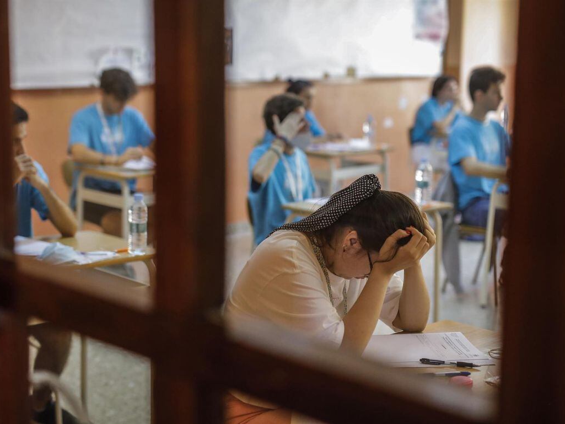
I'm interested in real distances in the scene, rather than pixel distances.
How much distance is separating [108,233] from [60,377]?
138cm

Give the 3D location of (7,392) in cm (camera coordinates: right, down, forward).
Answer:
(-23, 15, 58)

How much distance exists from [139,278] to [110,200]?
66 centimetres

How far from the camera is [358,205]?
5.47 ft

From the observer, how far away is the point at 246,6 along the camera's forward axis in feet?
17.6

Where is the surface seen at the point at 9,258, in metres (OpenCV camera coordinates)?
(-0.21, 0.04, 0.55)

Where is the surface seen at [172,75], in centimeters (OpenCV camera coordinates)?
(-7, -8, 43)

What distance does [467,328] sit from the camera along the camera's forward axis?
1.84 meters

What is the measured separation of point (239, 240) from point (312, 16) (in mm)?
2023

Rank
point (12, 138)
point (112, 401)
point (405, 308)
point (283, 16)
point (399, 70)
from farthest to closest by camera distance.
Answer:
point (399, 70) > point (283, 16) > point (112, 401) > point (405, 308) > point (12, 138)

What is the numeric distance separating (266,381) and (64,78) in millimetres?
4351

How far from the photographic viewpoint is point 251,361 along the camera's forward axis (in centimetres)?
41

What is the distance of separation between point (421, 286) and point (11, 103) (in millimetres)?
1456

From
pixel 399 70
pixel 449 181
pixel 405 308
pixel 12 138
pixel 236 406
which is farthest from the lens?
pixel 399 70

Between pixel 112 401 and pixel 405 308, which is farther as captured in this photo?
pixel 112 401

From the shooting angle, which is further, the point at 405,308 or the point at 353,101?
the point at 353,101

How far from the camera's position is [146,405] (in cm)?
269

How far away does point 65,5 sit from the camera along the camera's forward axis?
14.2 feet

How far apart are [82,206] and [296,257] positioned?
264 cm

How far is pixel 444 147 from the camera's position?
5.77 meters

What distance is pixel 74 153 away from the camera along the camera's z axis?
4001mm

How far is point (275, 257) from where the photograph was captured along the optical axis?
159cm

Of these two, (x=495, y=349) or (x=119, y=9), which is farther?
(x=119, y=9)
